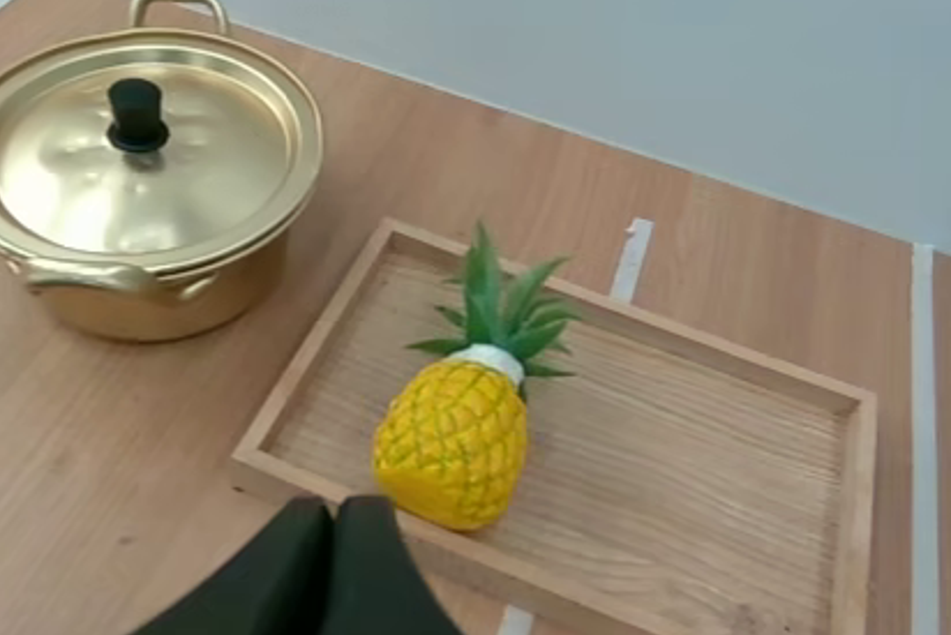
- Which side of the pineapple, right or left as the camera sees it, would you poke so that it slides closer to the lid?
= right
- After a horizontal flip of the picture, which one should I tell a viewer is the leftmost, the lid or the pineapple?
= the pineapple
